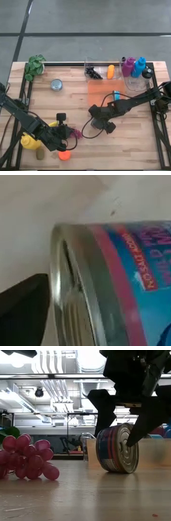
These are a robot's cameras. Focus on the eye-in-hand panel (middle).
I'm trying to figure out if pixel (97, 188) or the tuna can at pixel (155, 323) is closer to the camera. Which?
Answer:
the tuna can at pixel (155, 323)
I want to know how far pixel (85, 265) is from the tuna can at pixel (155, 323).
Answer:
0.023 meters
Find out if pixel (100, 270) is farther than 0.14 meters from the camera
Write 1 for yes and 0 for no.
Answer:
0
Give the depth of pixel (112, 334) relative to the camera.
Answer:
0.077 meters
